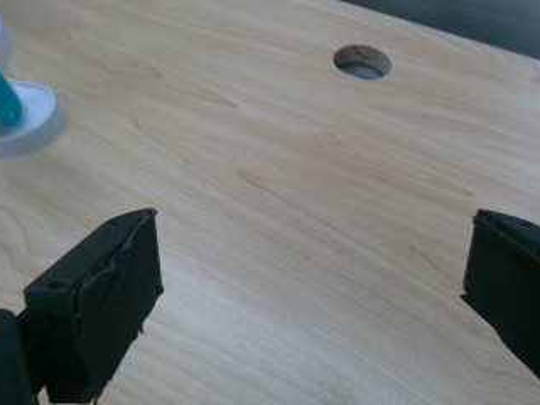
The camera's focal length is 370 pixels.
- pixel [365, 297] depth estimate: 198 millimetres
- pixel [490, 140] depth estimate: 264 millimetres
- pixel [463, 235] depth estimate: 219 millimetres
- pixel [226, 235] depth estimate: 218 millimetres
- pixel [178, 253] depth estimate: 211 millimetres
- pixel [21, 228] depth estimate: 219 millimetres
